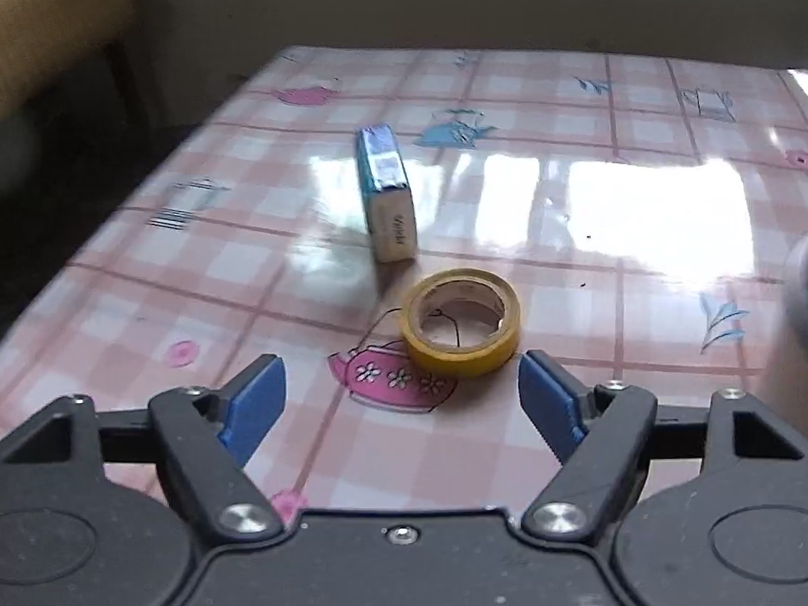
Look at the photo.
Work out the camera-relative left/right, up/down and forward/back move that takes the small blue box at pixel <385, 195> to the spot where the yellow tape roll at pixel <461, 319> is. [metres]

right: 0.039, down: 0.064, back: 0.017

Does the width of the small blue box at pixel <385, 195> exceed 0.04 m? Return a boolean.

false

